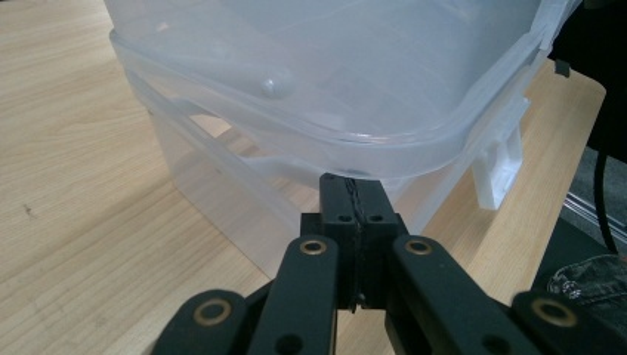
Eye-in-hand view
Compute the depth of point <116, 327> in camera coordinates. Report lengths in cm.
around 18.2 centimeters
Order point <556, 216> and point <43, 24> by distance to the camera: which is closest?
point <556, 216>
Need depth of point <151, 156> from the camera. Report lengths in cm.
around 26.3 centimeters
